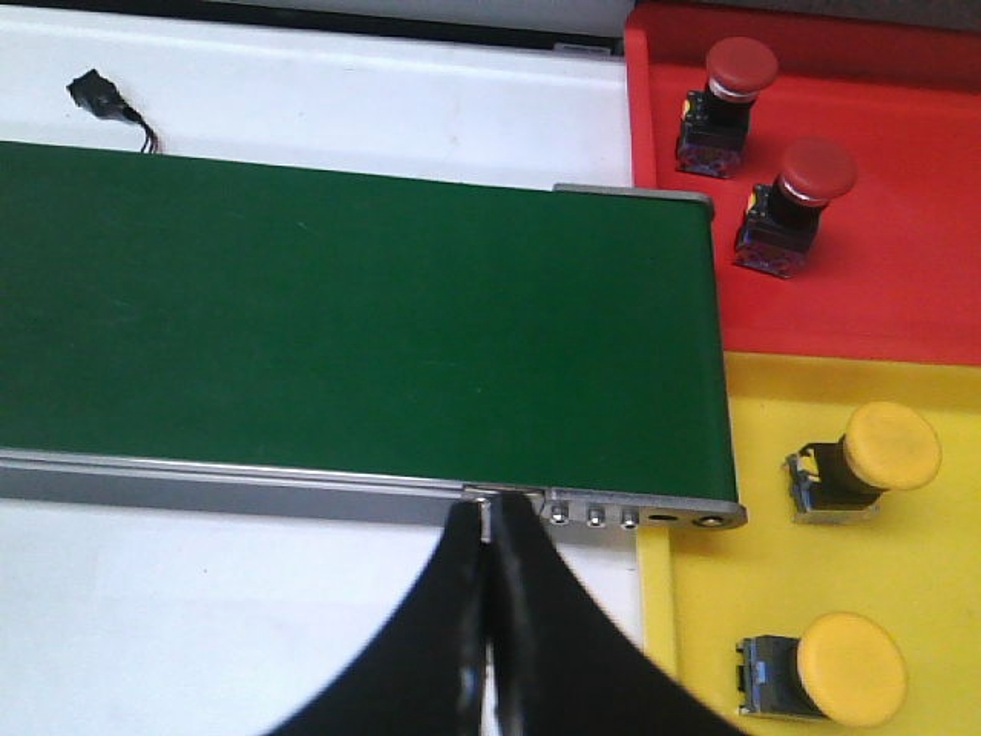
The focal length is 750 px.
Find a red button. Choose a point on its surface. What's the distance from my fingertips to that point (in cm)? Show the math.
Where the fingertips would meet: pixel (504, 557), depth: about 11.7 cm
Red button: pixel (741, 62), depth: about 40.2 cm
Ahead = object depth - fingertip depth = 40.2 - 11.7 = 28.5 cm
Right of the fingertips: about 13.2 cm
Down from the fingertips: about -18.4 cm
Total distance = sqrt(ahead^2 + right^2 + down^2) = sqrt(28.5^2 + 13.2^2 + (-18.4)^2) = 36.4 cm
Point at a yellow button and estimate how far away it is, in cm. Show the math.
Pixel: (849, 663)
Edge pixels: (816, 705), (887, 634)
Apparent span = sqrt((887 - 816)^2 + (705 - 634)^2) = 100 px
True span: about 3.7 cm
Depth = focal length * true span / apparent span = 750 * 3.7 / 100 = 27.8 cm
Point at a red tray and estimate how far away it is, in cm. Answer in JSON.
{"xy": [886, 287], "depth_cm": 43.3}
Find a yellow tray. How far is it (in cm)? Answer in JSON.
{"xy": [905, 568], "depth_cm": 35.9}
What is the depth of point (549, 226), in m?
0.357
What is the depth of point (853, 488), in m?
0.330
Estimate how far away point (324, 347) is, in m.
0.321
